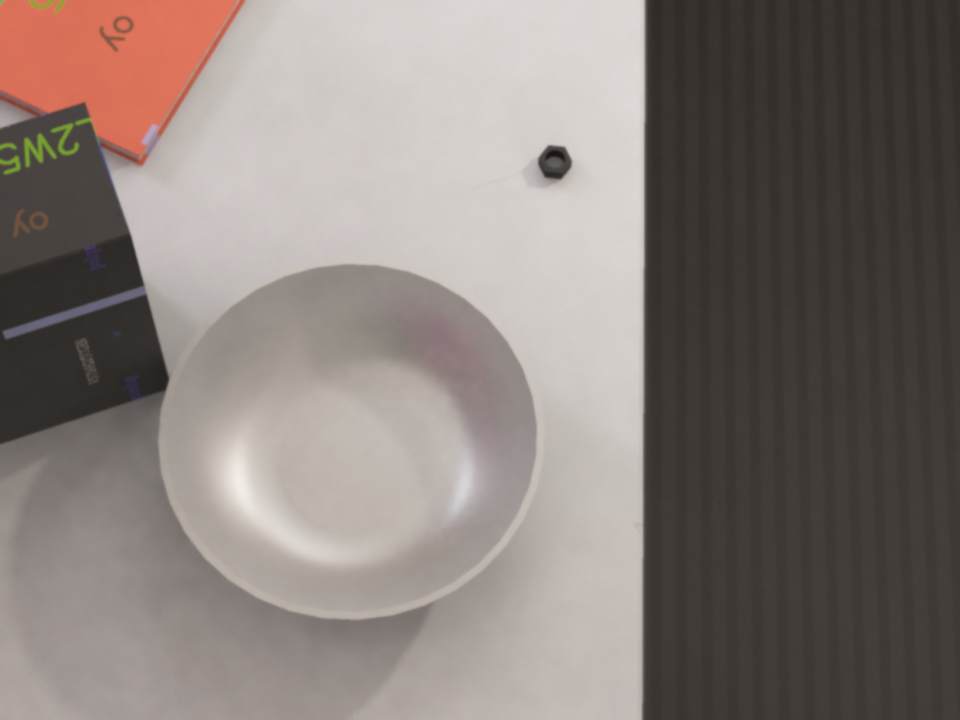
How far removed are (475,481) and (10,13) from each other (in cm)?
29.8

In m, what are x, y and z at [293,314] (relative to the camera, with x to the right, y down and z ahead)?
(-0.077, -0.019, 1.017)

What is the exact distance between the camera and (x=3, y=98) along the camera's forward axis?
1075 millimetres

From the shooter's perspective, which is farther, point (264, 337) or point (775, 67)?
point (775, 67)

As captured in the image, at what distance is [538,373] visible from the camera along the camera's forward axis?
1.033 m

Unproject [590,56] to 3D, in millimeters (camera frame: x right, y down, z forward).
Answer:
(49, -135, 1090)

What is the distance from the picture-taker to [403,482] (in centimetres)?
100.9

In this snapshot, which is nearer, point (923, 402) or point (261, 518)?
point (261, 518)

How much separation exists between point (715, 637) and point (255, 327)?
72.5 cm

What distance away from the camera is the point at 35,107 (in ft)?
3.508

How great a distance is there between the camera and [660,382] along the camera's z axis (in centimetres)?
172.9

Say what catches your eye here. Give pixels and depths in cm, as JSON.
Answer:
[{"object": "bowl", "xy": [351, 438], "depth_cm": 101.6}]

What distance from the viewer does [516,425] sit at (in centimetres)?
99.6

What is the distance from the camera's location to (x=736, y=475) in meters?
1.705

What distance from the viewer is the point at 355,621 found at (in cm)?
99.1

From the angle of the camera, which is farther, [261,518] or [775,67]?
[775,67]

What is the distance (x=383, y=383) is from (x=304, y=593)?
0.336 ft

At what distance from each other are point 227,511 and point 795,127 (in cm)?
91.1
